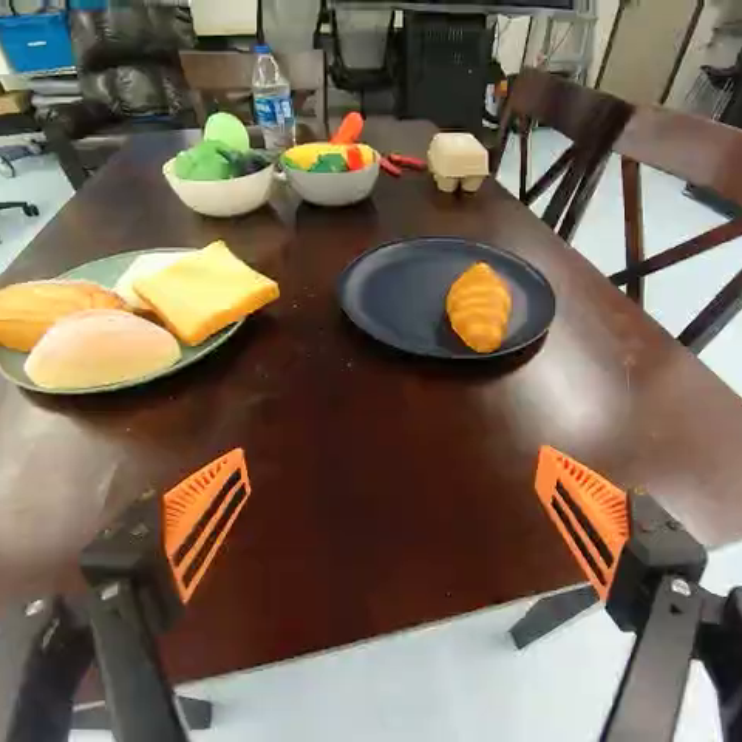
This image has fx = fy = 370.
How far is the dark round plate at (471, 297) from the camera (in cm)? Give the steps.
Real span ≈ 25.3 cm
Endpoints: (339, 297), (554, 297)
Span in the image = 554 - 339 = 215 px
Distance = focal length · real span / span in the image = 370 · 25.3 / 215 = 43.5 cm
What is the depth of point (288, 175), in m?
0.579
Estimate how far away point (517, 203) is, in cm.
66.5
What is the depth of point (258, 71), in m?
0.546
